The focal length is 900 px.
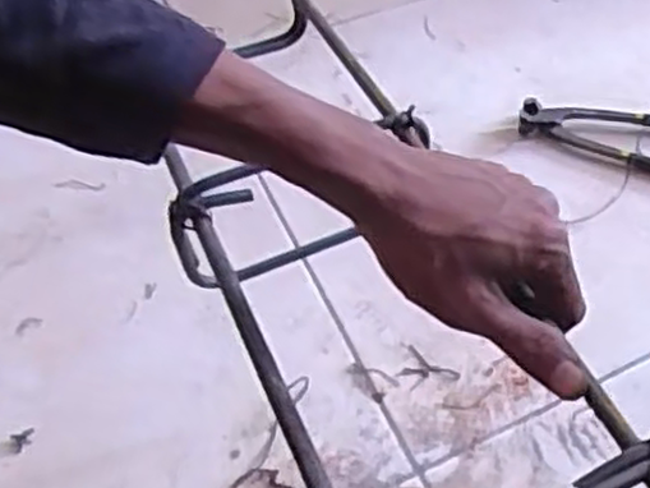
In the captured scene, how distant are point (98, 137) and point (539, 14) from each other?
652mm

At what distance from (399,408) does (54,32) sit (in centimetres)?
38.1

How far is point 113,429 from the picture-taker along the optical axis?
0.658 meters

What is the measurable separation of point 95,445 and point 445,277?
14.62 inches

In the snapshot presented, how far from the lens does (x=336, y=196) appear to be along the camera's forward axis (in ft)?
1.228

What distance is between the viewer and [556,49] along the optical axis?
876 millimetres

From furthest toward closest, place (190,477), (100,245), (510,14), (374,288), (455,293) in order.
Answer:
(510,14), (100,245), (374,288), (190,477), (455,293)

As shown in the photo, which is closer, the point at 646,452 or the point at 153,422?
the point at 646,452

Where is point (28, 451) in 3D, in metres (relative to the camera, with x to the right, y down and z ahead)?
(-0.190, 0.136, 0.660)

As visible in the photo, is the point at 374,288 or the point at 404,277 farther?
the point at 374,288

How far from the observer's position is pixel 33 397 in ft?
2.250

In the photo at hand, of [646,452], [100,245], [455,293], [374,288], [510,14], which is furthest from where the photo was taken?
[510,14]

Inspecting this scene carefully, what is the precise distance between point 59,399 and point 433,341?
261 millimetres

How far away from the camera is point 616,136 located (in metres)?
0.784

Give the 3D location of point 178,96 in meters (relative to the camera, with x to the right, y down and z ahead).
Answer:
(-0.054, -0.056, 0.356)

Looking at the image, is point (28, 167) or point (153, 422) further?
point (28, 167)

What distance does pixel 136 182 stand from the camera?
776 millimetres

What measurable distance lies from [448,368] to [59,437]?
0.265 meters

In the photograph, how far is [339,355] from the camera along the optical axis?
0.681 metres

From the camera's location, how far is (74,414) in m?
0.671

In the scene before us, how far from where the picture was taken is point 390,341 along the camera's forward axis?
0.674m

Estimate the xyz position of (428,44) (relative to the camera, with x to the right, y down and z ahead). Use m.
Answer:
(0.105, -0.204, 0.908)

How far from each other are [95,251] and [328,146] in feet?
1.444
